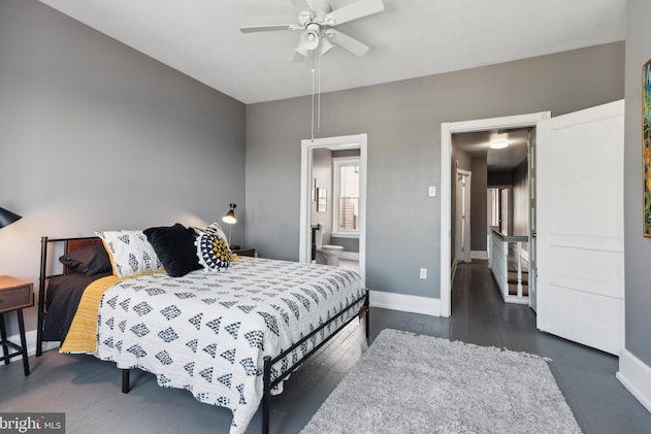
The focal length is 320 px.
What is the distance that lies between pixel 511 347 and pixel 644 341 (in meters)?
0.90

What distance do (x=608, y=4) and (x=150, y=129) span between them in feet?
14.1

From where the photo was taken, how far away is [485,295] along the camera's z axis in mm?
4556

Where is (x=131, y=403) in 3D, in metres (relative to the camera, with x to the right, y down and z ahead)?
(-1.17, 1.13, 1.91)

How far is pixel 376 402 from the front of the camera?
1.91 meters

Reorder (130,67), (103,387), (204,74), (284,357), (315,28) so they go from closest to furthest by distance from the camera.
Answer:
(284,357)
(103,387)
(315,28)
(130,67)
(204,74)

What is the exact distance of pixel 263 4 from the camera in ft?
8.26

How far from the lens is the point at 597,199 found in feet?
8.96

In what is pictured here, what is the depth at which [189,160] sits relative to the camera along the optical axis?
3925mm

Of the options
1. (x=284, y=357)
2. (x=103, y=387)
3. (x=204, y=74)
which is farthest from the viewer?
(x=204, y=74)

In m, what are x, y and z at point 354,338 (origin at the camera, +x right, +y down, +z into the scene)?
(0.27, 1.14, 2.95)

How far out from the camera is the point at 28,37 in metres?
2.49

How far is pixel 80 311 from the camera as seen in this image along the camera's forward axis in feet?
7.43

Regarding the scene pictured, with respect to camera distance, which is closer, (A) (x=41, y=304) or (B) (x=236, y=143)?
(A) (x=41, y=304)

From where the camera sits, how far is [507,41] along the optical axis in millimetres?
3037

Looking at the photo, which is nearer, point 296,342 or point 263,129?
point 296,342

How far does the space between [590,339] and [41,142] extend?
498 centimetres

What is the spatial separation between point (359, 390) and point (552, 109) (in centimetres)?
329

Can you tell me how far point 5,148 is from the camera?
238cm

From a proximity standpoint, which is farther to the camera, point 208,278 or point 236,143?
point 236,143

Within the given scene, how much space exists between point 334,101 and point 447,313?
3062mm

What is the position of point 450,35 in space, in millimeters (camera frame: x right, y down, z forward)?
(1160, -1691, 2938)

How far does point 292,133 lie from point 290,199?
967 millimetres
